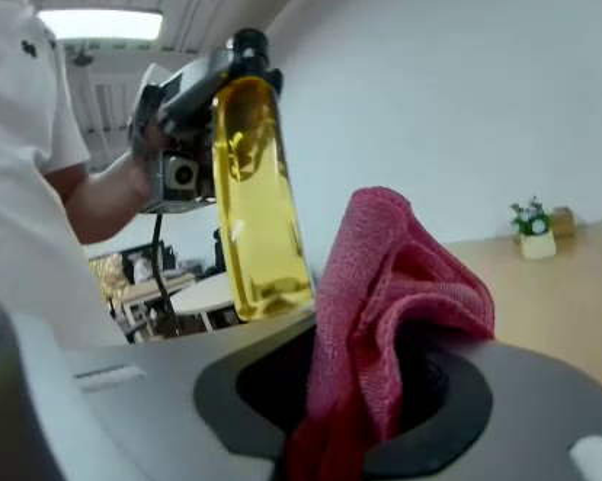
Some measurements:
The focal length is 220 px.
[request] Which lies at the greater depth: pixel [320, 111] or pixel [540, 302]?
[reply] pixel [320, 111]
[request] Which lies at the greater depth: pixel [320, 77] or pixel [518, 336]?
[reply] pixel [320, 77]
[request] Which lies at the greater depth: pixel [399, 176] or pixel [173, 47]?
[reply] pixel [173, 47]
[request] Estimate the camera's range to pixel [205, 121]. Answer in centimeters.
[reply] 18.9 centimetres
